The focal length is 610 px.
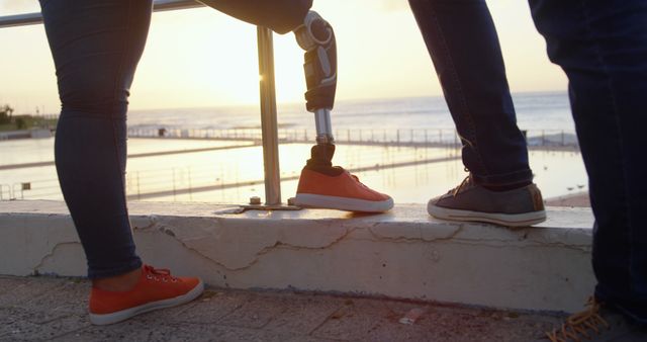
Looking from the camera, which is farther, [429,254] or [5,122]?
[5,122]

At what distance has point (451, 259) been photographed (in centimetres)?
136

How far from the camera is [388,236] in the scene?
140 cm

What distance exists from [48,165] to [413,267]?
11197mm

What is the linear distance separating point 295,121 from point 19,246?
31293mm

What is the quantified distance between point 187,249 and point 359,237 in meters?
0.49

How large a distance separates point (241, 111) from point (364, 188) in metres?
48.2

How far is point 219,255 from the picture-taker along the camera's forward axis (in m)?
1.58

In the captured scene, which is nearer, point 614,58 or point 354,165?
point 614,58

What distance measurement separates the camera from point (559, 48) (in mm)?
982

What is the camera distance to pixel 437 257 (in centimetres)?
138

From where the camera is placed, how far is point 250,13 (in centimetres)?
131

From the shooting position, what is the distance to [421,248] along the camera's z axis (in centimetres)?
138

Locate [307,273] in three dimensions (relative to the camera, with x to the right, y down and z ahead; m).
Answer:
(-0.04, 0.25, 1.49)

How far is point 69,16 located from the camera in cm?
121

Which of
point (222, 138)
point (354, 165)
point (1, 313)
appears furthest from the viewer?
point (222, 138)

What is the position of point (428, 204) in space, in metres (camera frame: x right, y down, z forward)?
(0.25, 0.08, 1.44)

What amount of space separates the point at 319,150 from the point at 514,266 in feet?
1.71

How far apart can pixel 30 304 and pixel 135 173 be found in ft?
29.9

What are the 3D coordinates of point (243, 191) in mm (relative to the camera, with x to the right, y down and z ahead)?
(-1138, 293, 8609)

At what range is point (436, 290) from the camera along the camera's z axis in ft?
4.53

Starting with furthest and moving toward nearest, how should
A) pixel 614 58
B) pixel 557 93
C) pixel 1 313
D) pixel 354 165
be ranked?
pixel 557 93, pixel 354 165, pixel 1 313, pixel 614 58

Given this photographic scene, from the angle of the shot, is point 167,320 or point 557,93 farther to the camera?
point 557,93
